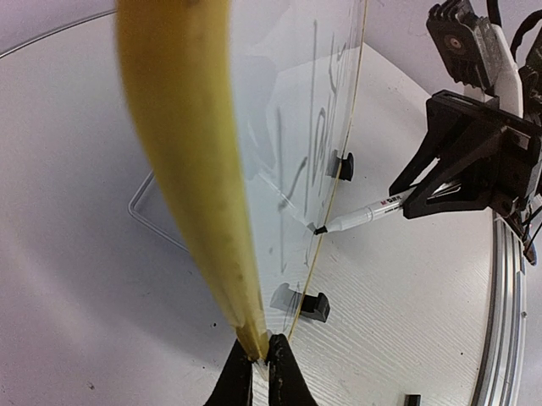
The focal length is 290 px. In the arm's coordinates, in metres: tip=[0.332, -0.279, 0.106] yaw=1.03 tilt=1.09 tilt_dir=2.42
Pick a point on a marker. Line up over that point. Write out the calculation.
Marker: at (390, 205)
Spot straight below the gripper: (213, 357)
Error right in the picture ≈ 0.081 m
Error up in the picture ≈ 0.078 m
Picture right, in the arm's axes = (cos(yaw), sin(yaw)) = (cos(1.03), sin(1.03)) = (0.515, 0.857)
Picture up, in the arm's axes = (-sin(yaw), cos(yaw)) = (-0.857, 0.515)
Move = error right · picture right + error up · picture up = 0.081 · (0.515, 0.857) + 0.078 · (-0.857, 0.515) = (-0.025, 0.110) m
Target = tip + move = (0.332, -0.279) + (-0.025, 0.110) = (0.307, -0.169) m
Length of the move = √((-0.025)² + 0.110²) = 0.113 m
Already lined up (within 0.02 m)? 0.113 ≥ 0.02, so no
